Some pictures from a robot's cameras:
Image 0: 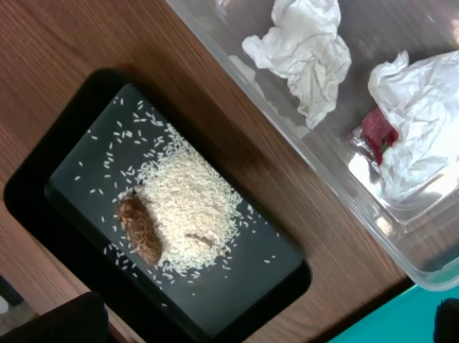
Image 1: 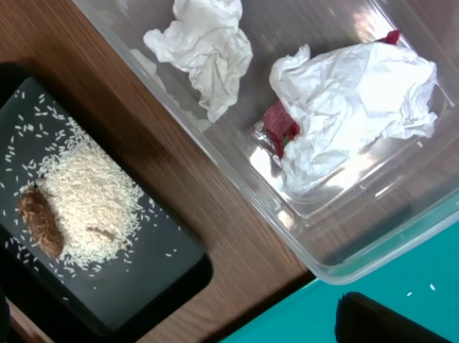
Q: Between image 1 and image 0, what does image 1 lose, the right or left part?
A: left
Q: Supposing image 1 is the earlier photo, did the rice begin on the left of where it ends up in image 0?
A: yes
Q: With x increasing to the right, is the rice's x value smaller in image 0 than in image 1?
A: no
